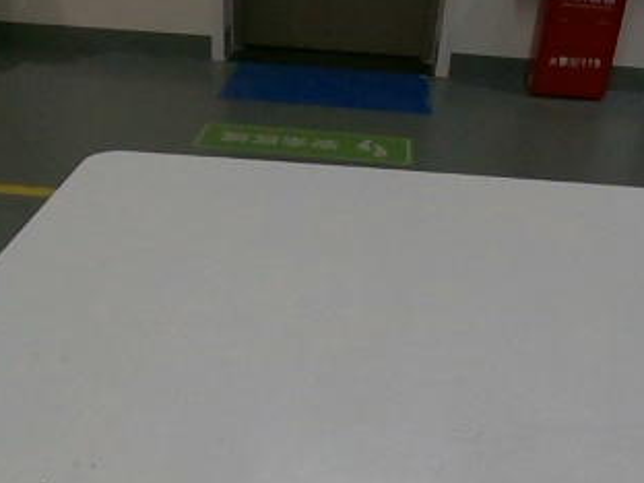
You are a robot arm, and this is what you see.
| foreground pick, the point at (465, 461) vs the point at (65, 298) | the point at (465, 461) |
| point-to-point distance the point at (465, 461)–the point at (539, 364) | 10.6 centimetres |
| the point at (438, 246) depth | 60.1 centimetres |
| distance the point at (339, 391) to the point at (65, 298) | 19.6 centimetres |
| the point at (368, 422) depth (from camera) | 40.2 centimetres |
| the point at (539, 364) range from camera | 45.8 centimetres |
